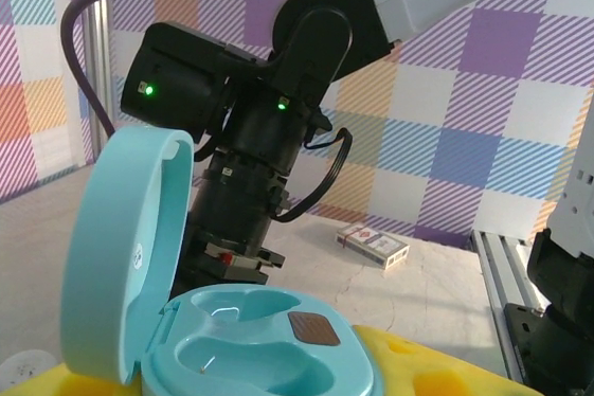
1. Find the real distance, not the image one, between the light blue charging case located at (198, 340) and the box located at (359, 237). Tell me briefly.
Straight line: 56.0 centimetres.
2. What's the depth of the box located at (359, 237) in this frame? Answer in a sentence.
I'd say 60.6 centimetres.
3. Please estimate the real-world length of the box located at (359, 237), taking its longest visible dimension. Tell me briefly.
9.9 centimetres.
